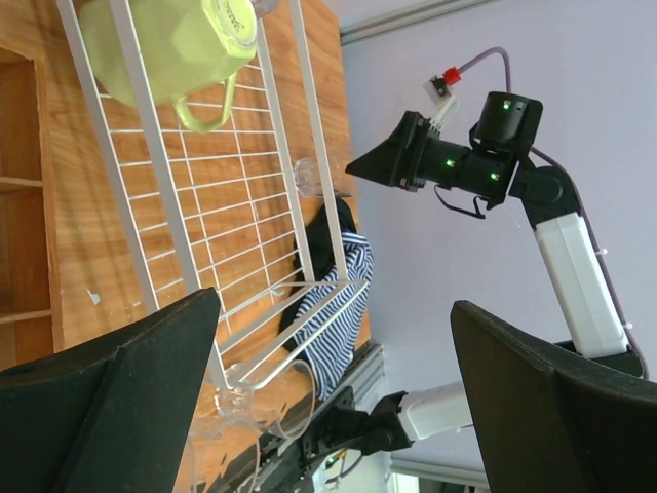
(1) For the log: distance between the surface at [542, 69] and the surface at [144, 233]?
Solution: around 30.6 inches
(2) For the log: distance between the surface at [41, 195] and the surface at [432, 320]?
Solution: around 31.8 inches
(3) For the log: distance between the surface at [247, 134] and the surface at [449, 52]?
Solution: around 20.9 inches
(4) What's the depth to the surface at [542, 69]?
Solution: around 30.3 inches
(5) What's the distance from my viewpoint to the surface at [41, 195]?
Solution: around 10.1 inches
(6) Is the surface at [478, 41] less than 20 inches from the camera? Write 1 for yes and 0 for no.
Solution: 0
